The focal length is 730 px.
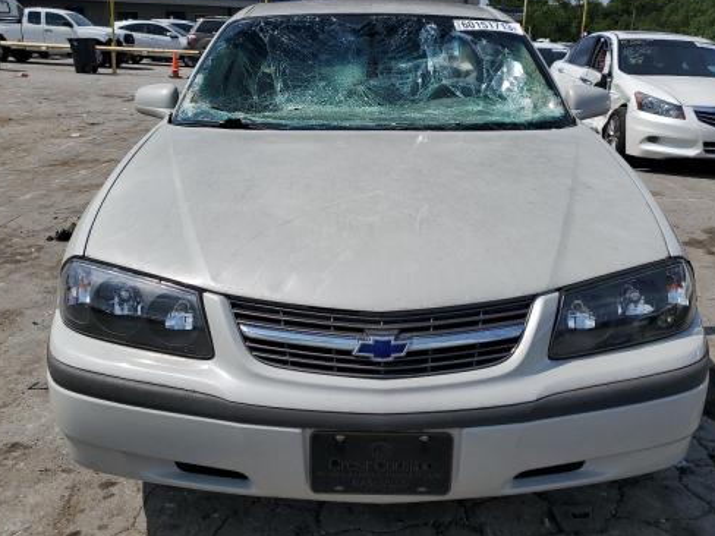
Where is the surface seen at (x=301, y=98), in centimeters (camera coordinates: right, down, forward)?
(-25, -74, 316)

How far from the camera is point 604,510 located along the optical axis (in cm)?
238

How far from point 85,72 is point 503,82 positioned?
66.2 feet

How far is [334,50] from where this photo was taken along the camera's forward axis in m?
3.33

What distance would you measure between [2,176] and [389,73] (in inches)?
222

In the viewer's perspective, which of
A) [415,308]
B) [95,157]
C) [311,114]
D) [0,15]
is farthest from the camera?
[0,15]

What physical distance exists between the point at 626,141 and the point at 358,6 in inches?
209

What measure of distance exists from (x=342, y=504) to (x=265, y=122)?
1.52 meters

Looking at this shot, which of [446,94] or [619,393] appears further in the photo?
[446,94]

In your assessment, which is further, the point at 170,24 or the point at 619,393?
the point at 170,24

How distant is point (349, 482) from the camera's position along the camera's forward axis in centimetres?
185

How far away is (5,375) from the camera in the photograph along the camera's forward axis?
10.6 feet

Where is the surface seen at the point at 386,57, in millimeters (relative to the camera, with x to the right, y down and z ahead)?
(131, -960, 3312)

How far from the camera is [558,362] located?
1859mm

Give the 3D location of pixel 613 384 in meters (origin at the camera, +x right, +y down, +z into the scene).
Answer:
(0.65, 0.30, 1.85)

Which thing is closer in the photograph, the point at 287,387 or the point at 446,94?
the point at 287,387

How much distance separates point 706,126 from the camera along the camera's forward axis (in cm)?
757

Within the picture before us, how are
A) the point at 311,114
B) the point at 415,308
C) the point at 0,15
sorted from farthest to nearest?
1. the point at 0,15
2. the point at 311,114
3. the point at 415,308

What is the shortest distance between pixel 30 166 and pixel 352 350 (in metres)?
7.26

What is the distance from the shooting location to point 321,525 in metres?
2.30

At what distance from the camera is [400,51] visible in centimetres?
334

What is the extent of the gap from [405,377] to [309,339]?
25cm

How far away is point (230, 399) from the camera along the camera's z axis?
180 centimetres
